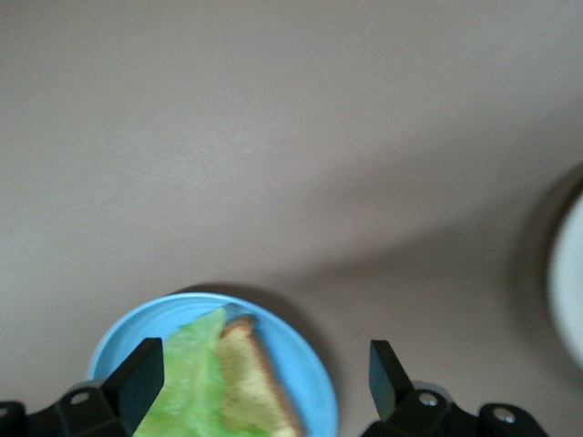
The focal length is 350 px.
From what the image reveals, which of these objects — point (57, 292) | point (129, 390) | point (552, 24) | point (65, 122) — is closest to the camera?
point (129, 390)

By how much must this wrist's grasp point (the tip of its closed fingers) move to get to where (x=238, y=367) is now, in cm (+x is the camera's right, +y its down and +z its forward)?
(-3.0, 4.9, 9.6)

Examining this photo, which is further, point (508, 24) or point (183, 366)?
point (183, 366)

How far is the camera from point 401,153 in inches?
9.53

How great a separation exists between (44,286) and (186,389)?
0.156 metres

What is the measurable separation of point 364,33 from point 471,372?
0.257 m

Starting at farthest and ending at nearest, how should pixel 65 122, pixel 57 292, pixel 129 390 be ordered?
pixel 57 292
pixel 65 122
pixel 129 390

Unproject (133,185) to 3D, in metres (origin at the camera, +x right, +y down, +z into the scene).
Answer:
(-0.123, -0.027, 0.270)

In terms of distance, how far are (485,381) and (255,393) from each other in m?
0.174

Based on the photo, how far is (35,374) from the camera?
1.032 ft

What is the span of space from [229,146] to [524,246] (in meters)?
0.220

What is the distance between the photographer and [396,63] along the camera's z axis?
232 mm

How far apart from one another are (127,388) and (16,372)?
0.291 m

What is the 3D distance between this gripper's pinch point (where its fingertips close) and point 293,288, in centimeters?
10.6

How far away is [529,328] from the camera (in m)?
0.253

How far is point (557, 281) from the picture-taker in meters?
0.233

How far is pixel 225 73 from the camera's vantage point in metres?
0.246

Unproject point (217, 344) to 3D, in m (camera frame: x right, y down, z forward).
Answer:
(-0.056, 0.092, 0.258)

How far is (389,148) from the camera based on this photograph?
0.796 ft

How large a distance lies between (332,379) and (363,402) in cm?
3.2

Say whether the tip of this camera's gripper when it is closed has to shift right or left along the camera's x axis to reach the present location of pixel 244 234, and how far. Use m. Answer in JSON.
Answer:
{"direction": "left", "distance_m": 0.026}

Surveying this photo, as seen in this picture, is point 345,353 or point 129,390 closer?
point 129,390

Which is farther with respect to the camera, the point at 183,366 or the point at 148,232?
the point at 148,232

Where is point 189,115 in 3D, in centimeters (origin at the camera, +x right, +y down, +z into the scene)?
(-7.6, -7.6, 25.5)

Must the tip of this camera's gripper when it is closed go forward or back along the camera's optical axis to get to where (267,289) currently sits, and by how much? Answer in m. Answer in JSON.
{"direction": "forward", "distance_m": 0.108}

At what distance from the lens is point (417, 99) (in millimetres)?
235

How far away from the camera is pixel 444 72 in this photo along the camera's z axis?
230 mm
